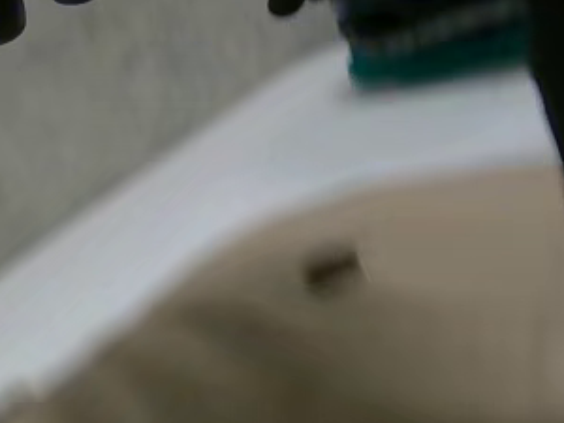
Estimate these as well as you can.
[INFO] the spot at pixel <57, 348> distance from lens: 43 centimetres
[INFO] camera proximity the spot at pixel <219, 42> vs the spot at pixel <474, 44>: the spot at pixel <474, 44>
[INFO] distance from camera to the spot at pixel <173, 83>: 81 centimetres
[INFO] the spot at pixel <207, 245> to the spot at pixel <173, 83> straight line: 37 centimetres
